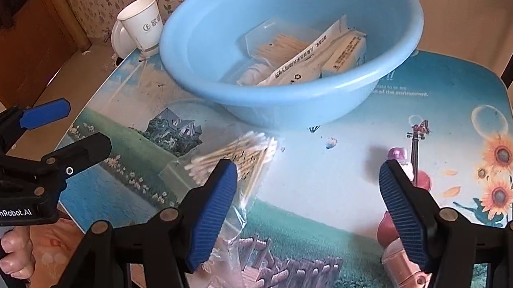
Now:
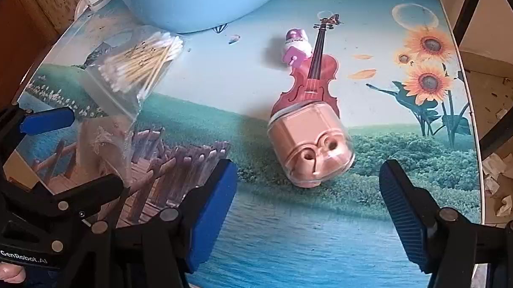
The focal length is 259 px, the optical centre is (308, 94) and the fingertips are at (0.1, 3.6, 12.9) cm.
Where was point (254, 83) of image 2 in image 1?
[358, 199]
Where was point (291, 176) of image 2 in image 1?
out of view
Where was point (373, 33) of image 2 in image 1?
[457, 144]
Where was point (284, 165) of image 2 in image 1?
[398, 285]
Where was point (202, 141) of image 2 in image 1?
[314, 256]
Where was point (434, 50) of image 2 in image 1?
[504, 161]
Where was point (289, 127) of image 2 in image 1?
[407, 259]
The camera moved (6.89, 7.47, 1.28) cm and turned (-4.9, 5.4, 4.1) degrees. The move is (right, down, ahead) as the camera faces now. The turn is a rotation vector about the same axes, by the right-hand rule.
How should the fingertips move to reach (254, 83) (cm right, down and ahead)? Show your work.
Same point in image 1: (358, 199)
Lens distortion: too large to triangulate
Estimated depth ≈ 19.4 cm
Right of the camera = (x - centre x) · depth / focal length = (254 - 308) · 19.4 / 259 = -4.0 cm
Down from the camera = (y - centre y) · depth / focal length = (83 - 94) · 19.4 / 259 = -0.8 cm
Offset = (right, down, depth) - fingertips = (-4.0, -0.8, 19.4) - (0.1, 3.6, 12.9) = (-4.1, -4.4, 6.5) cm
Between the fingers? no
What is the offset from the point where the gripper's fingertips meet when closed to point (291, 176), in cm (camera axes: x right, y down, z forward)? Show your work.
Same point in image 1: out of view, so can't triangulate
Estimated depth ≈ 13.0 cm
Right of the camera ≈ -0.9 cm
Down from the camera ≈ 4.3 cm
Offset = (right, down, depth) - fingertips = (-0.9, 4.3, 13.0) - (0.1, 3.6, 12.9) = (-1.0, 0.7, 0.1) cm
Between the fingers? yes
